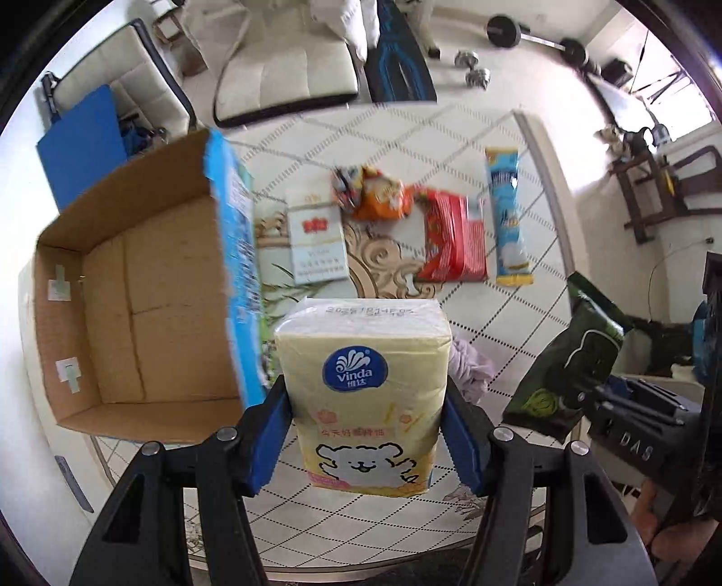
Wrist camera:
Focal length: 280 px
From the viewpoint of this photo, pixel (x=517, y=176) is 31.2 cm away.
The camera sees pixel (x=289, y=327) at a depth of 9.4 cm.
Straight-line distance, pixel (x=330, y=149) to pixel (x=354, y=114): 6.7 cm.
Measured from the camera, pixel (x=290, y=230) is 29.8 cm away.
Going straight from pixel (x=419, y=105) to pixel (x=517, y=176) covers 17.0 cm.
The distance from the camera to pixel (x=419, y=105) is 30.5 cm.
